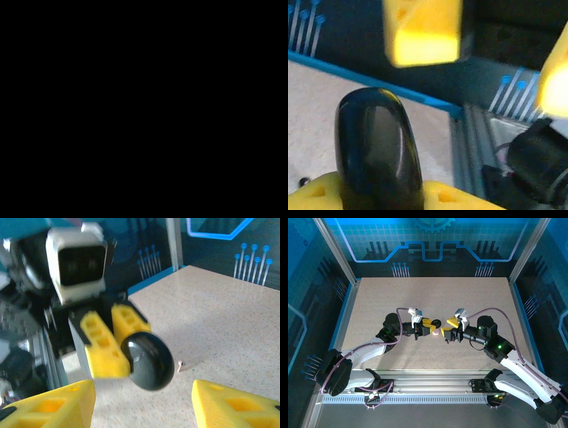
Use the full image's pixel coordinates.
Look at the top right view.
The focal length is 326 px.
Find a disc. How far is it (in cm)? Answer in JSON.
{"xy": [377, 189], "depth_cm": 7.0}
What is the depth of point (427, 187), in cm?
8.3
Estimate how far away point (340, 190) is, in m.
0.08
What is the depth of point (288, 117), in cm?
52.7
